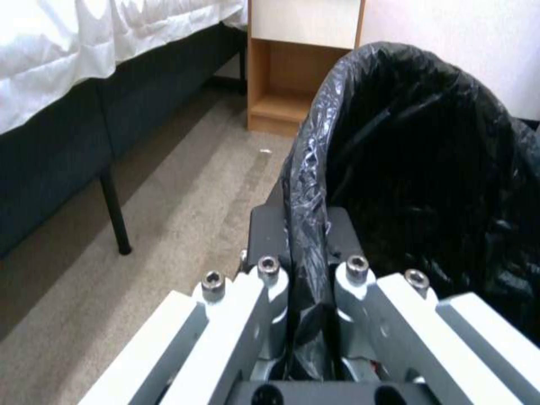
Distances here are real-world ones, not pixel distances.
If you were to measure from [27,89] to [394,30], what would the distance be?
133.5 centimetres

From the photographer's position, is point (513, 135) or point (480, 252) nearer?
point (513, 135)

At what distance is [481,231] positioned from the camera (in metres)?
0.203

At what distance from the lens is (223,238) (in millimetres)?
722

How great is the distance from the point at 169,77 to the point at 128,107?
166mm

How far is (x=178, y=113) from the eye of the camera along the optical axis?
1227 millimetres

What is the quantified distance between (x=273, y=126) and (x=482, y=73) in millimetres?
954

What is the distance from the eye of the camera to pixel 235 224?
0.761 metres

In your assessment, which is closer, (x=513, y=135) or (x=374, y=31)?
(x=513, y=135)

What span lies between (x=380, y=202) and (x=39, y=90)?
410 millimetres

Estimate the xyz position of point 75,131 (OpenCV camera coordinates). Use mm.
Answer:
(-326, -88, 459)

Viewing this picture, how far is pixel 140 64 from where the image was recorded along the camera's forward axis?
1.951 feet

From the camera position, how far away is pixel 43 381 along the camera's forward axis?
0.470m

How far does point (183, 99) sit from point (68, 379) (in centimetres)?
58.2

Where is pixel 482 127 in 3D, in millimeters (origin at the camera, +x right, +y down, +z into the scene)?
(146, -37, 184)

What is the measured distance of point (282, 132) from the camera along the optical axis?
1129mm

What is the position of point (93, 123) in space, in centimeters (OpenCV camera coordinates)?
(-31.9, -10.6, 49.5)

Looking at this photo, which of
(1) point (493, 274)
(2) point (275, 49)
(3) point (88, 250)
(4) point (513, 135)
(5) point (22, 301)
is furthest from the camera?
(2) point (275, 49)

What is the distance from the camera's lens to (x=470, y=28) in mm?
1154

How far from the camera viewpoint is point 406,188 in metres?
0.214

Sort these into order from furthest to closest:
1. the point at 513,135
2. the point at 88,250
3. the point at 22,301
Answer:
1. the point at 88,250
2. the point at 22,301
3. the point at 513,135

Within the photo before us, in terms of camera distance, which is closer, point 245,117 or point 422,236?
point 422,236

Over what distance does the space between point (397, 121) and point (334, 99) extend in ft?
0.235
